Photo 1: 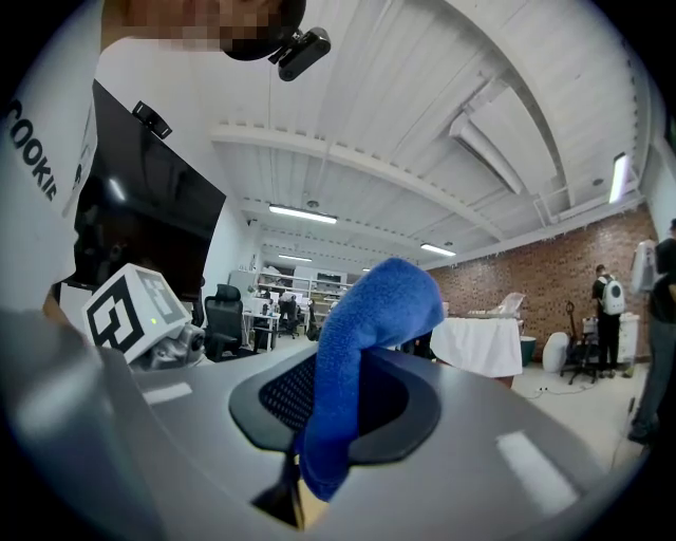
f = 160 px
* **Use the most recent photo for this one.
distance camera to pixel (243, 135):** 1.33 m
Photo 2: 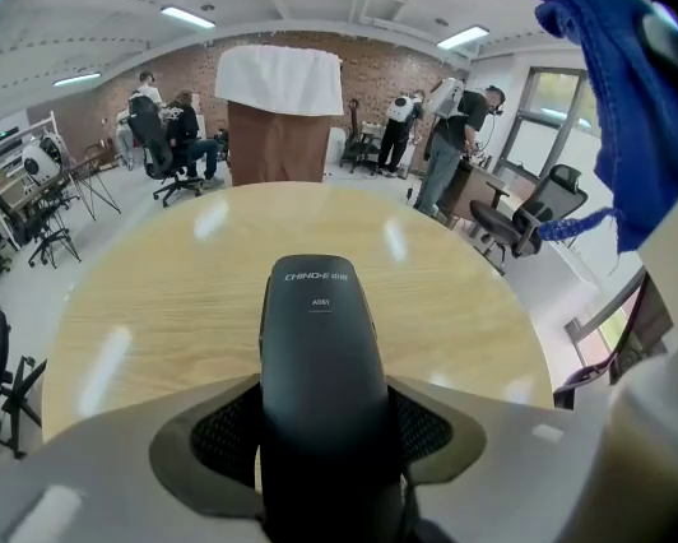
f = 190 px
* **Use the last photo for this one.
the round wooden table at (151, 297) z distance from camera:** 0.15 m
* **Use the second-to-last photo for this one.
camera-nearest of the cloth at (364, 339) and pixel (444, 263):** The cloth at (364, 339)
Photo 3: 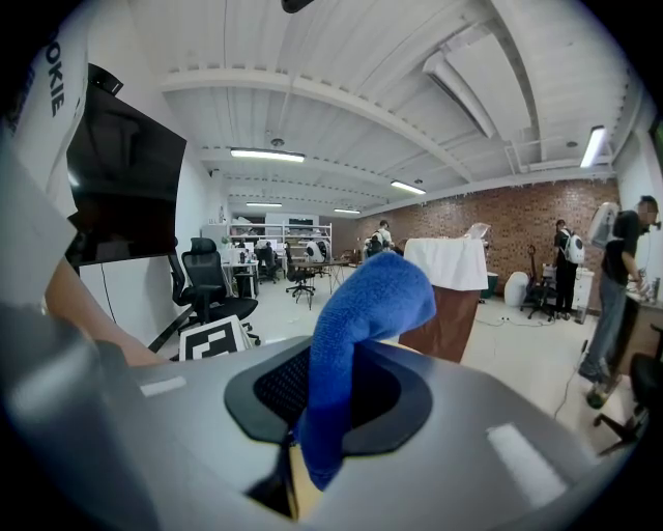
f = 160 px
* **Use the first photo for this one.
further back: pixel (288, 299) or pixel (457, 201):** Pixel (288, 299)
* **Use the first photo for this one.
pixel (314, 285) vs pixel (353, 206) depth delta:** 1.58 m
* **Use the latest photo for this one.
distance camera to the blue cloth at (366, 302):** 0.08 m
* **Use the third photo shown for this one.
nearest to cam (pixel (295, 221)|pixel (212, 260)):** Pixel (212, 260)
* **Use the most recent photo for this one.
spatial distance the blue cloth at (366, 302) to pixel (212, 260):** 1.94 m
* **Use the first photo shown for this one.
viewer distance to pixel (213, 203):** 0.80 m
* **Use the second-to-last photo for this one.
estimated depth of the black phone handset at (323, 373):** 0.09 m
